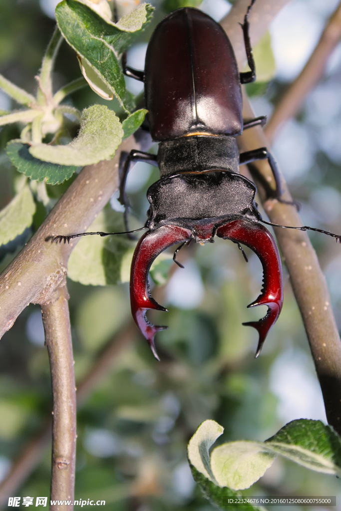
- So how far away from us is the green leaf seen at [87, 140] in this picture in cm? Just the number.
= 13.5
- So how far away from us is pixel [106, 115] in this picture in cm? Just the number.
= 13.8
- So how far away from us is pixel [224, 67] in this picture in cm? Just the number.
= 16.7
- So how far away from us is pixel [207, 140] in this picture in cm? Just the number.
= 16.2
